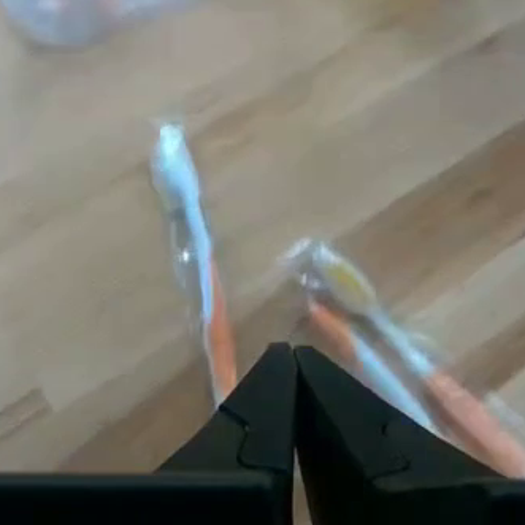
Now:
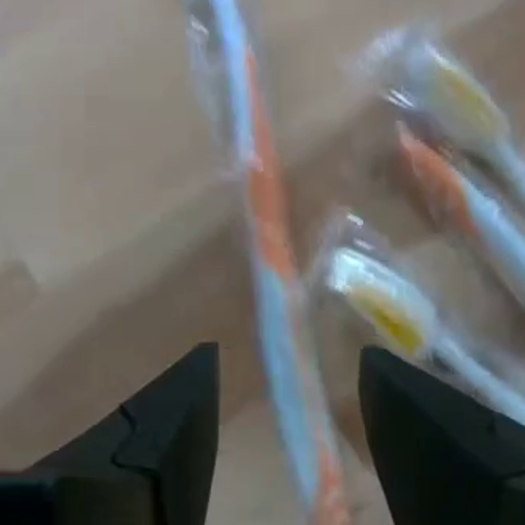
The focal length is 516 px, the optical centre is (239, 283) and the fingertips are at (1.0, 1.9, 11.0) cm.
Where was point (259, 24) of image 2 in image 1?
[216, 227]
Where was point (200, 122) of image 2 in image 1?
[176, 293]
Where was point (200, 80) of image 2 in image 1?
[177, 265]
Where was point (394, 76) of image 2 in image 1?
[305, 267]
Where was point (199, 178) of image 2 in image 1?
[169, 330]
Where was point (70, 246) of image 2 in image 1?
[77, 376]
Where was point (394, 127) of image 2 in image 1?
[305, 298]
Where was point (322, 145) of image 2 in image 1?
[258, 309]
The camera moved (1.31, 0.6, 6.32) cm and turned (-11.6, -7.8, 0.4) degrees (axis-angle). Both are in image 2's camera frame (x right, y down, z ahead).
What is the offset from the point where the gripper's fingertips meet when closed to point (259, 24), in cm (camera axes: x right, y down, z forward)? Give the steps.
Match in image 1: (216, 227)
Lens distortion: small
Without the rotation = (216, 227) rotated by (11.6, 7.8, -0.4) degrees = (286, 117)
Shift in y = 117 - 24 = 93 px
Pixels from centre = 117 - 283 = -166 px
Depth = (focal length * move down - pixels from centre * move ahead) / shift = (516 * 0.6 - (-166) * 6.32) / 93 = (309.6 - (-1049.12)) / 93 = 1358.72 / 93 = 14.6 cm
Right of the camera = (x - centre x) * depth / focal length = (259 - 239) * 14.6 / 516 = 0.6 cm
Down from the camera = (y - centre y) * depth / focal length = (24 - 283) * 14.6 / 516 = -7.3 cm
Offset = (right, down, depth) - fingertips = (0.6, -7.3, 14.6) - (1.0, 1.9, 11.0) = (-0.4, -9.2, 3.6) cm
Between the fingers? no
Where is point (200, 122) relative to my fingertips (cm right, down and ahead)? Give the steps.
Match in image 1: (176, 293)
Lens distortion: small
Without the rotation = (176, 293) rotated by (11.6, 7.8, -0.4) degrees = (246, 188)
Shift in y = 188 - 122 = 66 px
Pixels from centre = 188 - 283 = -95 px
Depth = (focal length * move down - pixels from centre * move ahead) / shift = (516 * 0.6 - (-95) * 6.32) / 66 = (309.6 - (-600.4)) / 66 = 910 / 66 = 13.8 cm
Right of the camera = (x - centre x) * depth / focal length = (200 - 239) * 13.8 / 516 = -1.0 cm
Down from the camera = (y - centre y) * depth / focal length = (122 - 283) * 13.8 / 516 = -4.3 cm
Offset = (right, down, depth) - fingertips = (-1.0, -4.3, 13.8) - (1.0, 1.9, 11.0) = (-2.0, -6.2, 2.8) cm
Between the fingers? no
